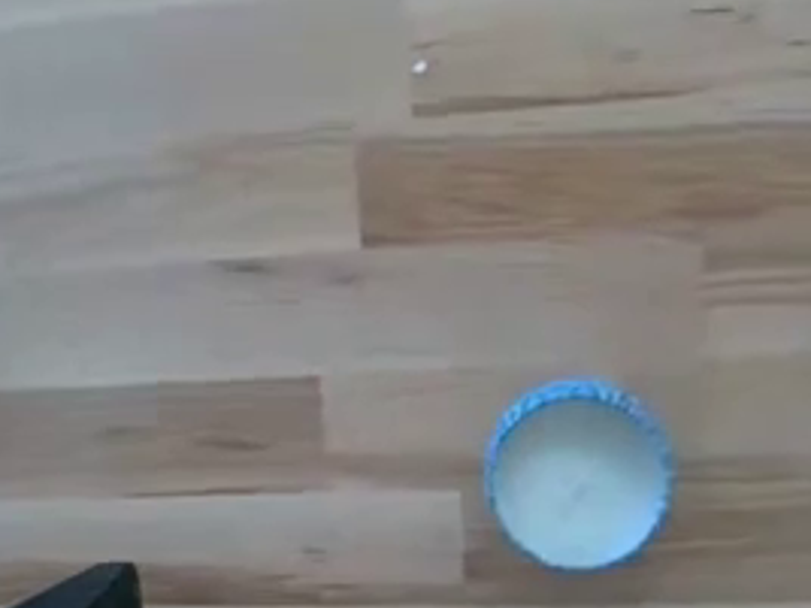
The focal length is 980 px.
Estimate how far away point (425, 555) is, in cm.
36.7
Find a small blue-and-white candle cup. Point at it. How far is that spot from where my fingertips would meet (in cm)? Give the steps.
Where the fingertips would meet: pixel (513, 596), depth ≈ 10.9 cm
Small blue-and-white candle cup: pixel (576, 470), depth ≈ 32.6 cm
Forward = object depth − fingertip depth = 32.6 − 10.9 = 21.7 cm
Right of the fingertips ≈ 4.2 cm
Down from the fingertips ≈ -0.5 cm
Total distance = √(forward² + right² + down²) = √(21.7² + 4.2² + (-0.5)²) = 22.1 cm
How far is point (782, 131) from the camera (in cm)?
32.4
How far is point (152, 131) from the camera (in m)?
0.360
